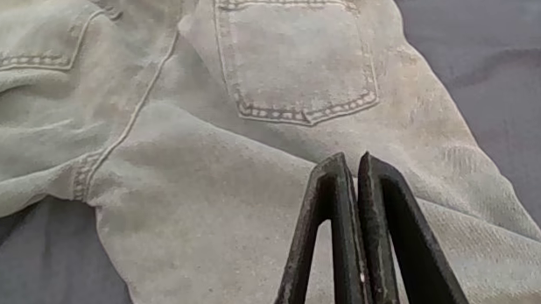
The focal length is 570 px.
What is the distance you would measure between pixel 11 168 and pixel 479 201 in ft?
1.162

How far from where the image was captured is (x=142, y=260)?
402 mm

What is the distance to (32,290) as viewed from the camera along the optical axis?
16.12 inches

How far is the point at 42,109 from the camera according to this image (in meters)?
0.465

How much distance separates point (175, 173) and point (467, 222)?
0.215m

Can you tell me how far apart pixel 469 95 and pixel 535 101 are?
5.9 cm

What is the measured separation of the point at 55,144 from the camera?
0.445m

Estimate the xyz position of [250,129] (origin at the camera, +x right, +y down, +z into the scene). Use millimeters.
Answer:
(-15, -18, 459)

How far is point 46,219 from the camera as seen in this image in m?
0.433

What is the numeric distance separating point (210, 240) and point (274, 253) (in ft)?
0.156

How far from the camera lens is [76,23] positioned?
0.502 metres

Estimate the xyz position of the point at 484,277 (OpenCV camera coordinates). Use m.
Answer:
(0.140, 0.082, 0.359)

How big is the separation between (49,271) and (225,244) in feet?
0.424

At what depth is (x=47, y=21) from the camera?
50.1 centimetres

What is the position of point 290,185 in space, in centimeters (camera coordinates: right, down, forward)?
(1.5, 2.4, 41.4)

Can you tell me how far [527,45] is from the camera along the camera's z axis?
0.536 metres

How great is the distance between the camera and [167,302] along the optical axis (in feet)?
1.264

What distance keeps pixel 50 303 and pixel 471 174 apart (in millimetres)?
330

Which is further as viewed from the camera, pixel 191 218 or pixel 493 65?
pixel 493 65

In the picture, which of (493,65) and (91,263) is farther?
(493,65)
